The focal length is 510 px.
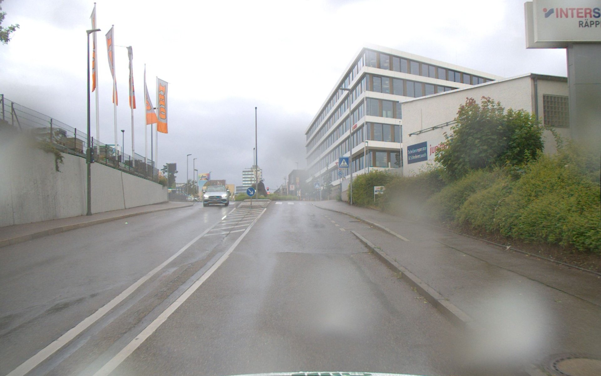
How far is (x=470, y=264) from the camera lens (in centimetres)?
888

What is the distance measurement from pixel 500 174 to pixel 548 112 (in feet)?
26.6

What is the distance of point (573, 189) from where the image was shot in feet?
31.7

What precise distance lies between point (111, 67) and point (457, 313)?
31135mm

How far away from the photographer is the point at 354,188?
120 feet

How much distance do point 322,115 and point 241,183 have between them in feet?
24.9

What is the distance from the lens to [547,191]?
10.5 m

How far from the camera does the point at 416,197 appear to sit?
22.4m

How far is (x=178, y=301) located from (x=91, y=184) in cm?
1798

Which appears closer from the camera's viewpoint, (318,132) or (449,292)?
(449,292)

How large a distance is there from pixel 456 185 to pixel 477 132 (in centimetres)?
209

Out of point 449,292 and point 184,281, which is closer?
point 449,292

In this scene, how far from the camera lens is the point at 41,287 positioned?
7.71 m

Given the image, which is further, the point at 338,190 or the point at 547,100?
the point at 338,190

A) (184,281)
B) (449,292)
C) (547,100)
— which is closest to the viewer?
(449,292)

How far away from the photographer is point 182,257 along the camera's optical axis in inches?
434

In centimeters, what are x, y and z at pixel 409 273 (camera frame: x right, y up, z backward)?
(172, -139, -836)

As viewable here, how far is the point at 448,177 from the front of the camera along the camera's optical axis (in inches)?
721

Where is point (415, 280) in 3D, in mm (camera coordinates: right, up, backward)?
(1673, -1387, -7697)

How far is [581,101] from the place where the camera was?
547 inches

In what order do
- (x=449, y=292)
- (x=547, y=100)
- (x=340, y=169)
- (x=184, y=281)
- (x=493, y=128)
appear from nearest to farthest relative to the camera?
(x=449, y=292) < (x=184, y=281) < (x=493, y=128) < (x=547, y=100) < (x=340, y=169)

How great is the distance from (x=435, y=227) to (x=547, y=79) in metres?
10.0

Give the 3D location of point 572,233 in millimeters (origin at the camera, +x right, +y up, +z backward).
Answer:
(4605, -802, -8734)
